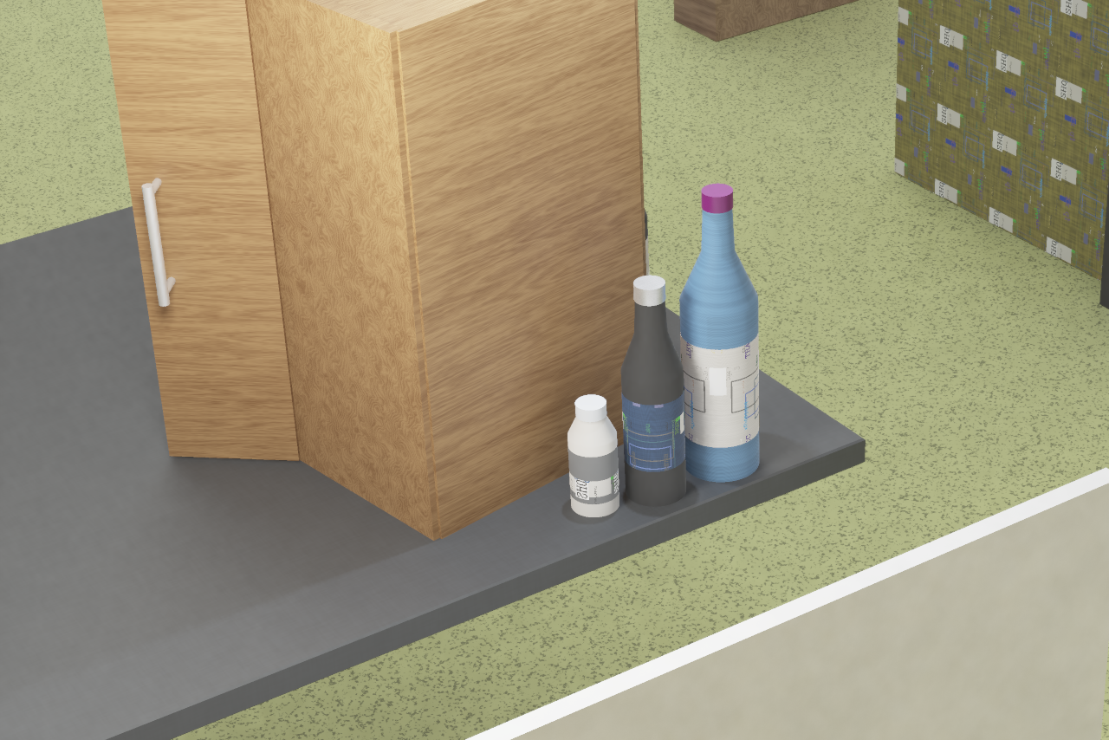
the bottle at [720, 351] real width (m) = 0.07
